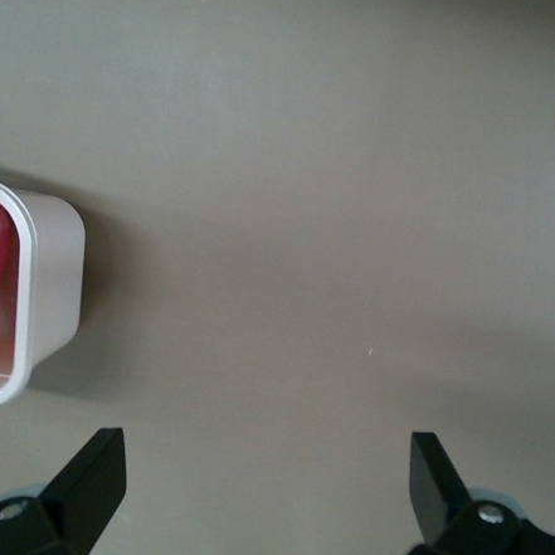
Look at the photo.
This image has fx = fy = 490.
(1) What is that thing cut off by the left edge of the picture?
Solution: A white container with rounded corners
(2) What up/down adjustment of the end effector, in its own frame, centers it on the box at <50, 278> in centimeters?
Solution: up: 0.6 cm
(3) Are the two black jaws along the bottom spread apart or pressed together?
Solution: They are spread apart.
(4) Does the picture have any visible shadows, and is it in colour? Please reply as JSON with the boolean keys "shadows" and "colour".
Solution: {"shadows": true, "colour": true}
(5) how far is the box at <50, 278> off the gripper centerline, left or right in centimeters?
Solution: left: 25.8 cm
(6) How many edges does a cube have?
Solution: Twelve edges
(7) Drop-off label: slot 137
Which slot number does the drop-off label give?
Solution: Slot 137
